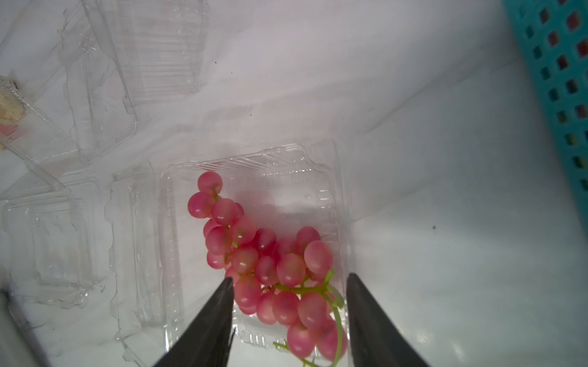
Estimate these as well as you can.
Could you figure out which of the spot at 309,248 and the spot at 99,113 is farther away?
spot at 99,113

what depth is the spot at 361,186 at
Give it in centimeters. Roughly is fine. Just the number.
15

Compute the depth of the spot at 430,338 in camera coordinates. Give it in centimeters. Roughly is fine. Just the number.
14

Checking: how far is the spot at 430,338 from the spot at 495,312, in centimeters? Roughly is fine. Just the number.
4

The spot at 378,100 from the spot at 361,186, distance, in centimeters? Roughly is fine. Just the number.
6

Could you tell me how far apart the spot at 309,248 and the spot at 99,113 really are, in centimeters? Roughly is fine. Just the number.
30

How far away from the viewer does the spot at 378,100 sit, in centimeters? Roughly is fine. Just the number.
15

Tell me the distance between the camera and the spot at 495,312. Give it in centimeters. Roughly is fine. Just the number.
12

